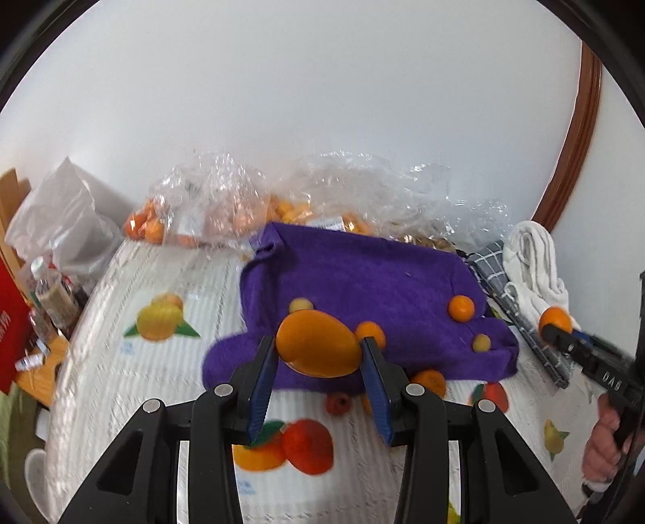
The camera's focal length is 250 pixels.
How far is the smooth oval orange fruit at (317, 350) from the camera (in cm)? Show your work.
True size ≈ 3.0 cm
Endpoints: (310, 376), (328, 314)
Apparent size = √((328 − 310)² + (376 − 314)²) = 65 px
Distance from the camera = focal length × true size ÷ apparent size = 250 × 3.0 ÷ 65 = 11.5 cm
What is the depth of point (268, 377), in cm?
9.1
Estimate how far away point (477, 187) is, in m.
0.45
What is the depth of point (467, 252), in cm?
48.1
